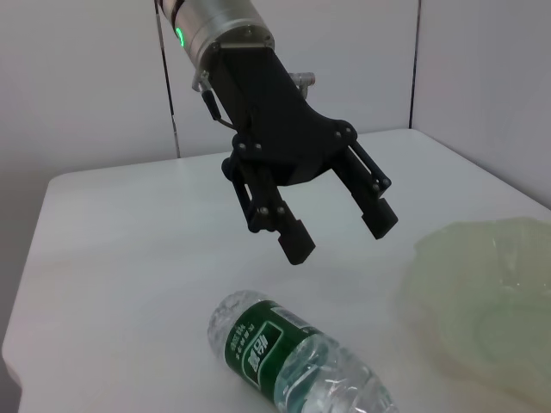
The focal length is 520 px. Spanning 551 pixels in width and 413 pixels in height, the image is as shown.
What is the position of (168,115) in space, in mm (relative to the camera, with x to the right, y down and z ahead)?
(-174, -142, 807)

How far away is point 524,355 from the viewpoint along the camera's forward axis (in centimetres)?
41.1

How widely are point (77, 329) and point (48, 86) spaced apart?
0.426 meters

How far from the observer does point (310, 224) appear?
617 mm

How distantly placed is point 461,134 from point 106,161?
543 mm

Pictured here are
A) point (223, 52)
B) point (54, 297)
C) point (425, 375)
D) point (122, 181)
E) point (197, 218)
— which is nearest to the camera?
point (223, 52)

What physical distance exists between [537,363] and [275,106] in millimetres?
281

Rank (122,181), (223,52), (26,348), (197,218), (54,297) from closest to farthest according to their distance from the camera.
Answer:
(223,52)
(26,348)
(54,297)
(197,218)
(122,181)

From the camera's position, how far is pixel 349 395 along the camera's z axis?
0.325m

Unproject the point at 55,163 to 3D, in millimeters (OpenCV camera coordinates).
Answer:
(-343, -67, 799)

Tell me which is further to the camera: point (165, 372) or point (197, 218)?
point (197, 218)

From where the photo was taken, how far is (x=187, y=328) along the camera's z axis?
45.9cm

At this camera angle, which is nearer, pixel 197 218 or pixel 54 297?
pixel 54 297

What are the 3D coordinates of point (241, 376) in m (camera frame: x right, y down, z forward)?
(-0.029, 0.121, 0.375)

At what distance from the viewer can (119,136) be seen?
2.637 feet

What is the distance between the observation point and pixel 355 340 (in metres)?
0.435

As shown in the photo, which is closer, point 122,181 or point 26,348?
point 26,348

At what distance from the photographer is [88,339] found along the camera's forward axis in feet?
1.482

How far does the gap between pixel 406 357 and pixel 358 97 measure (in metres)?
0.543

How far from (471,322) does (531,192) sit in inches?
11.68

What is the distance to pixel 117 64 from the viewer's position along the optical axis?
0.757 metres

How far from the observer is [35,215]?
0.827 m

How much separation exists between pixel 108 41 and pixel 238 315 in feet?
1.703
